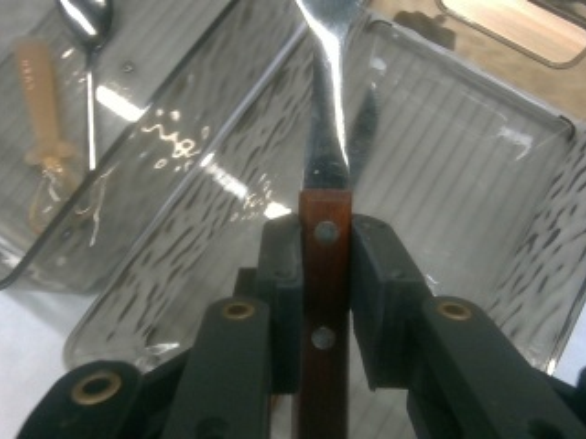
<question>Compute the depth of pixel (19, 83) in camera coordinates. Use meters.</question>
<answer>It's 0.253 meters away.</answer>
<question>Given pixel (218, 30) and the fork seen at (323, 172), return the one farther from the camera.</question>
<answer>Pixel (218, 30) is farther.</answer>
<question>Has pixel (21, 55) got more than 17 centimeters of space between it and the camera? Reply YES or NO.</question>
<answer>YES</answer>
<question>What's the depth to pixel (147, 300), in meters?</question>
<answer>That's 0.186 meters.</answer>
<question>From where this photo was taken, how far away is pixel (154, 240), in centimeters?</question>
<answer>Approximately 15.9 centimeters.</answer>
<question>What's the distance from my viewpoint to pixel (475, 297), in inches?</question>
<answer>Estimated at 8.8 inches.</answer>
